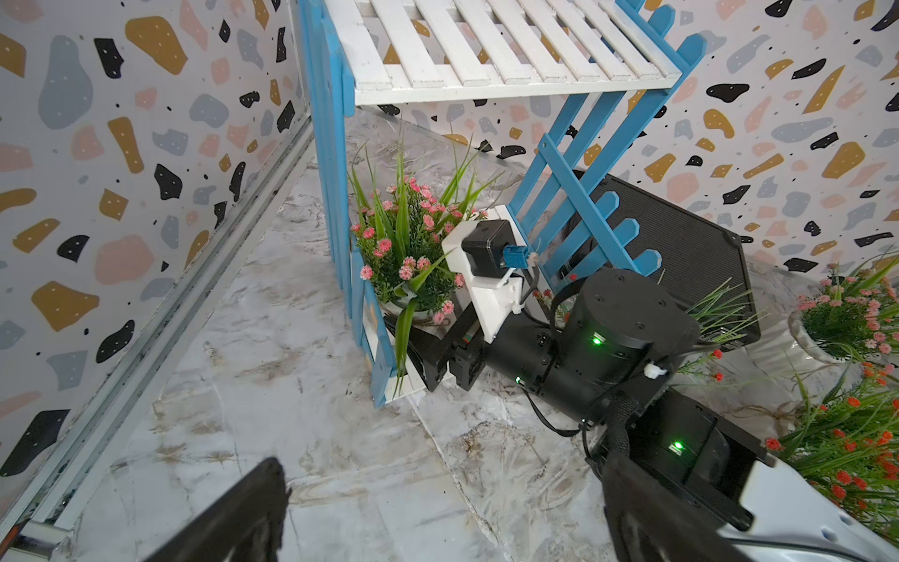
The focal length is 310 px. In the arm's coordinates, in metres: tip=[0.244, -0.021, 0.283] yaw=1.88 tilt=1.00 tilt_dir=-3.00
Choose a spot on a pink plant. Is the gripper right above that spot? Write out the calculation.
Pink plant: pixel (408, 253)
Going straight down, the gripper lands at: (379, 477)
Gap right in the image: about -0.003 m
Gap up in the image: about 0.150 m
Image right, in the arm's axes = (cos(yaw), sin(yaw)) = (cos(1.88), sin(1.88)) = (-0.304, 0.953)
Image up, in the arm's axes = (-sin(yaw), cos(yaw)) = (-0.953, -0.304)
Move = gap right * image right + gap up * image up = -0.003 * (-0.304, 0.953) + 0.150 * (-0.953, -0.304) = (-0.142, -0.048) m
Target = tip + move = (0.244, -0.021) + (-0.142, -0.048) = (0.102, -0.069) m
Length of the move = sqrt((-0.142)^2 + (-0.048)^2) = 0.150 m
Lined up (within 0.02 m)? 0.150 >= 0.02, so no
